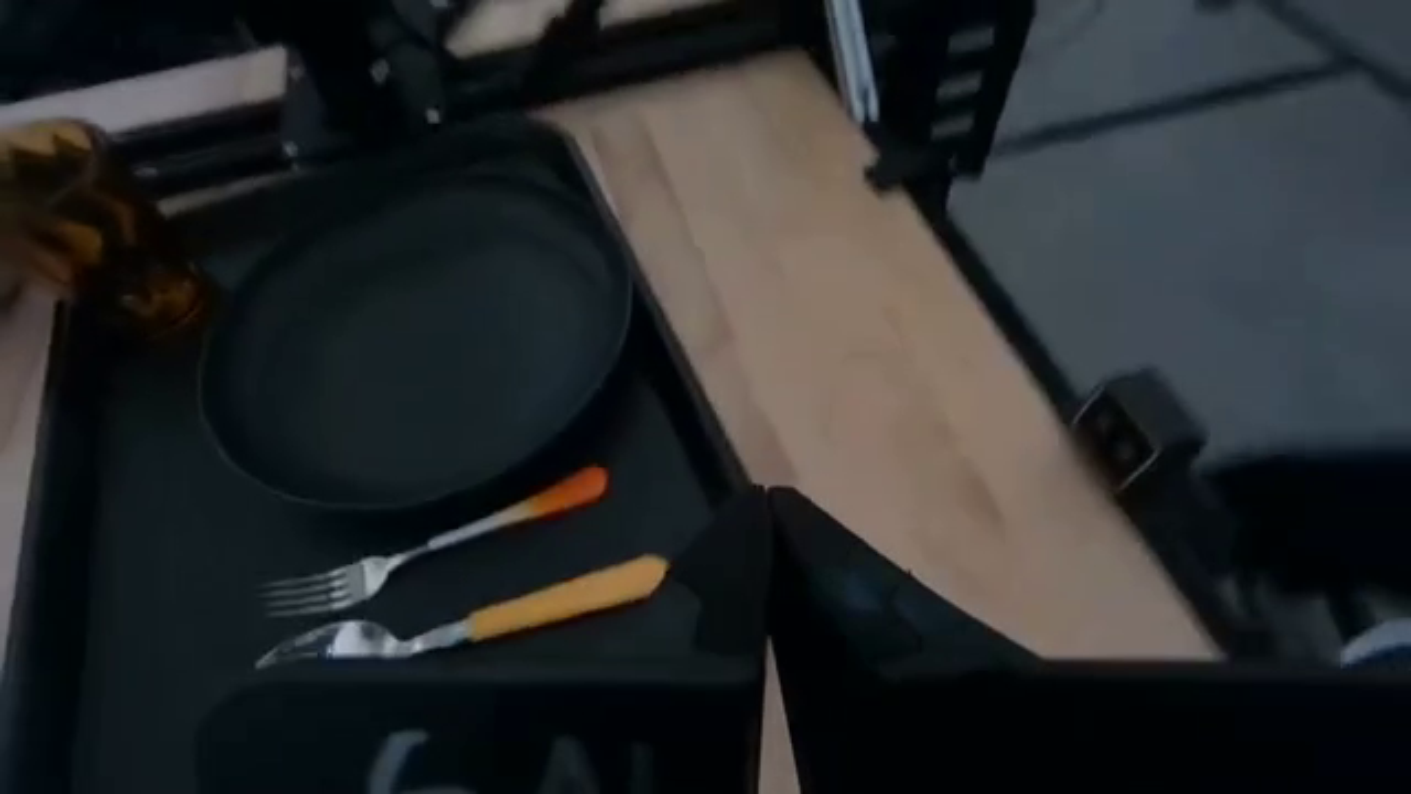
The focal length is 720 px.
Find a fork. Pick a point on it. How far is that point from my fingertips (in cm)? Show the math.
Where the fingertips would meet: pixel (777, 528), depth ≈ 11.0 cm
Fork: pixel (316, 594), depth ≈ 36.2 cm
Forward = object depth - fingertip depth = 36.2 - 11.0 = 25.2 cm
Right of the fingertips ≈ -21.2 cm
Down from the fingertips ≈ 7.8 cm
Straight-line distance = sqrt(forward^2 + right^2 + down^2) = sqrt(25.2^2 + (-21.2)^2 + 7.8^2) = 33.8 cm
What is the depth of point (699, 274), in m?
0.47
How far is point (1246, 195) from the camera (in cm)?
161.8
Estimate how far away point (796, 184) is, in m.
0.51
